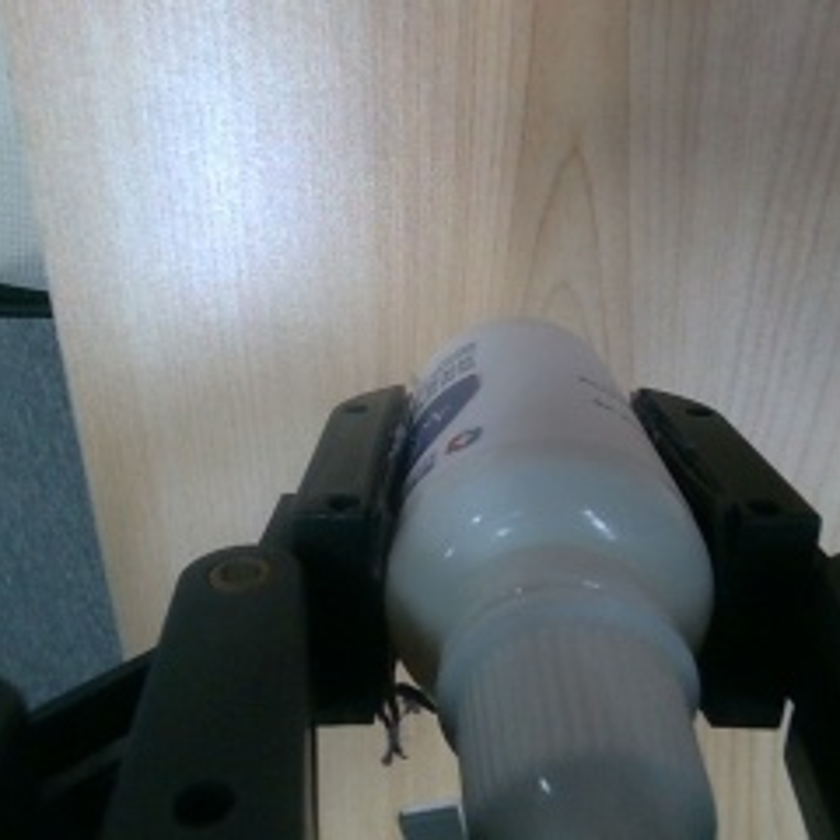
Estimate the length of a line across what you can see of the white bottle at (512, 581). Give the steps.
True size: about 3.1 cm
Opposite edges: (390, 581), (708, 581)
Size in pixels = 708 - 390 = 318 px
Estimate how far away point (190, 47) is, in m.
0.164
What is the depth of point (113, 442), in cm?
20.0
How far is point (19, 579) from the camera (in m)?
0.937
